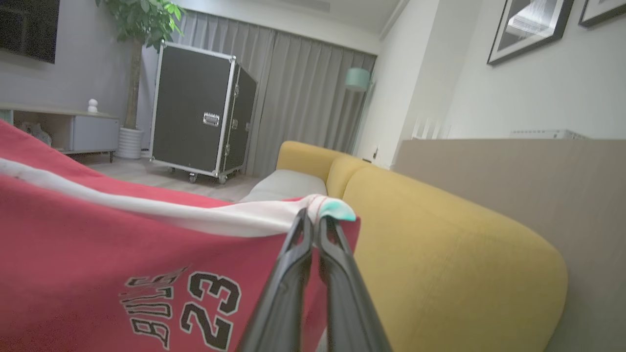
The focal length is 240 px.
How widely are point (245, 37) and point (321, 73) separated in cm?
110.5

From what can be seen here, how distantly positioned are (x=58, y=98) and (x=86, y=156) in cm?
61.9

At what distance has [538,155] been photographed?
61.7 centimetres

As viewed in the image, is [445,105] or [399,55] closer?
[445,105]

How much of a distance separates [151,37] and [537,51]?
331.6 centimetres

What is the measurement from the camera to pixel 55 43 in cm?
188.7

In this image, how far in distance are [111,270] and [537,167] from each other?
85.3 cm

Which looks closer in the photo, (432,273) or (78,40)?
(432,273)

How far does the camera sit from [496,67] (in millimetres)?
1225

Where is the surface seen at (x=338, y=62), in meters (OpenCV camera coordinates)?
(0.341, -1.814, 3.249)

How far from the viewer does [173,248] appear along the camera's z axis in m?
0.13

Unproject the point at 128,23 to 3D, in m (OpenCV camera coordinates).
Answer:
(-1.918, -1.799, 2.399)

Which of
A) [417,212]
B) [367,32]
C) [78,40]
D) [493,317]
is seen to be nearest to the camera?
[493,317]

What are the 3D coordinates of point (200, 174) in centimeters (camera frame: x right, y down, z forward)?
(-130.4, -24.5, 277.1)

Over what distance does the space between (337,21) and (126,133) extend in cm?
290.0

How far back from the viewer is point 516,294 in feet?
1.41

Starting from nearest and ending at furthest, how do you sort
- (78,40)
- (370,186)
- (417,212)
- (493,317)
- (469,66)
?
1. (493,317)
2. (417,212)
3. (370,186)
4. (469,66)
5. (78,40)

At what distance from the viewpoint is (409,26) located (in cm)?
203.9

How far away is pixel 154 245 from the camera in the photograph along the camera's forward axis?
5.25 inches

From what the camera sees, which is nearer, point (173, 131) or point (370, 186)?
point (370, 186)

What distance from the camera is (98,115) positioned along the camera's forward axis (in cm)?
217.0

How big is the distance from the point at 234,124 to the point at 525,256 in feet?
8.75

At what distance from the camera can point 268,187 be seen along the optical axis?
5.541 feet
